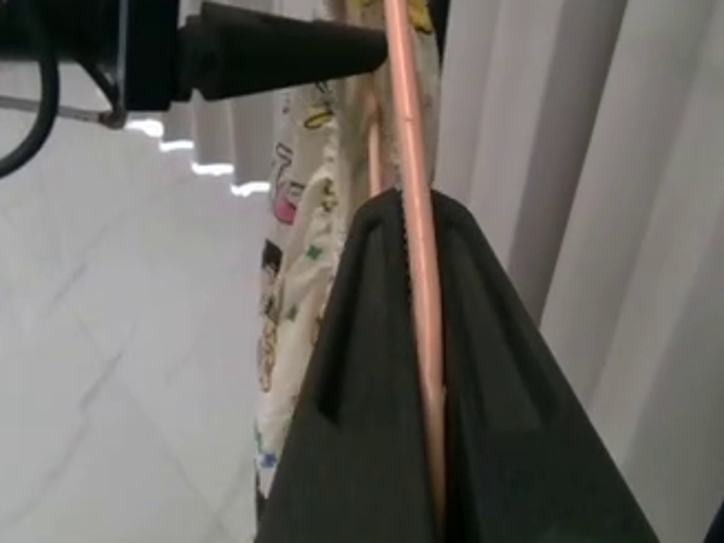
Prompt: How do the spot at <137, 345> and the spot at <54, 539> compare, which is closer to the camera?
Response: spot at <54, 539>

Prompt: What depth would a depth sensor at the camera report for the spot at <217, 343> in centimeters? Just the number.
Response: 165

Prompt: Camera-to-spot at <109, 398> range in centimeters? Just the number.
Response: 152

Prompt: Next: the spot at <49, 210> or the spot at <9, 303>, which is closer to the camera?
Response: spot at <9, 303>

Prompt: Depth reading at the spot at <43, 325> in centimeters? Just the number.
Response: 169

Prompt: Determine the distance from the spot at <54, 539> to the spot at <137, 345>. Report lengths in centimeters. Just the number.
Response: 48

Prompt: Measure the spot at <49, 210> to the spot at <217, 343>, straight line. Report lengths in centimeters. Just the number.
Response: 79

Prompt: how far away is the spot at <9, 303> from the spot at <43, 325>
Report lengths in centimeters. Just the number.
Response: 13

